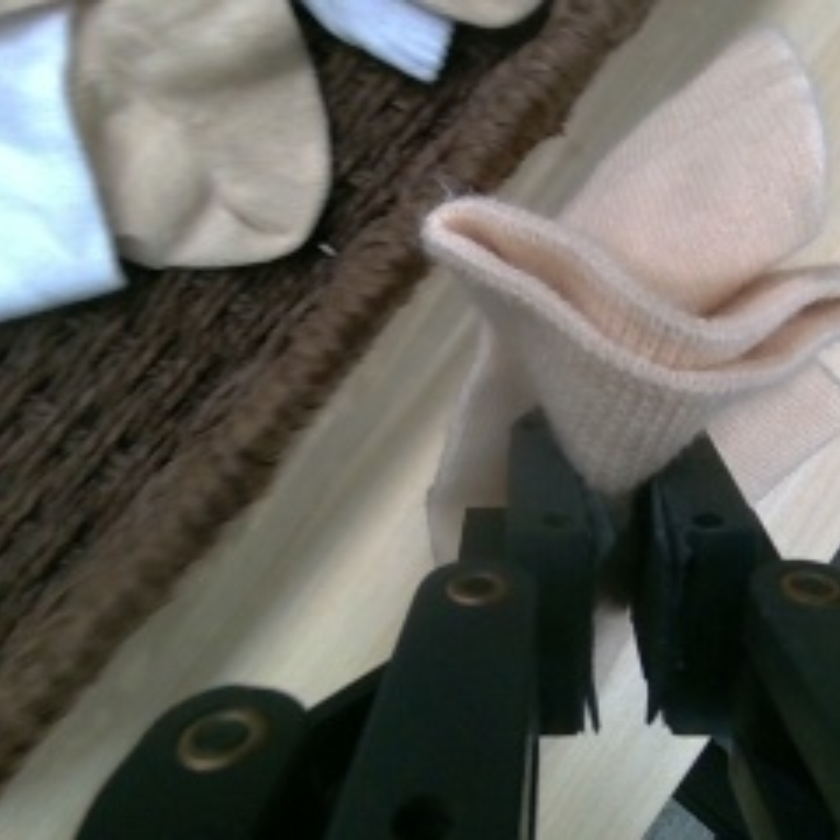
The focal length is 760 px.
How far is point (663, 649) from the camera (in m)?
0.082
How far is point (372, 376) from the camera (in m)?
0.216
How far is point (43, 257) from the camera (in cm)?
17.7
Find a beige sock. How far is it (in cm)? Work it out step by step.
Position in the image: (197, 96)
Edge pixels: (85, 133), (327, 133)
Size in the image = 327 - 85 = 242 px
True size ≈ 5.7 cm
Distance from the camera = focal length * true size / size in the image = 760 * 5.7 / 242 = 17.9 cm
